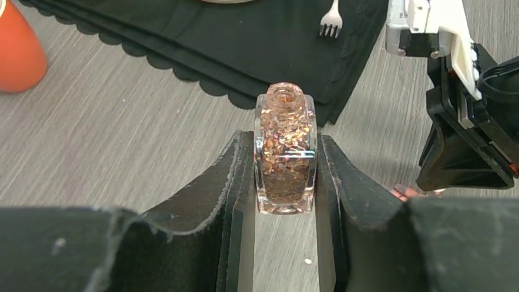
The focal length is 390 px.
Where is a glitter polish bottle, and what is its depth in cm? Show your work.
Location: (286, 117)
Edges: (285, 83), (285, 213)
Apparent size = 213 - 83 = 130 px
True size ≈ 4.4 cm
Distance from the camera = focal length × true size / apparent size = 390 × 4.4 / 130 = 13.2 cm
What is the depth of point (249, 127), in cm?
41.8
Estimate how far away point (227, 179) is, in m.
0.097
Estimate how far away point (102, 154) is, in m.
0.400
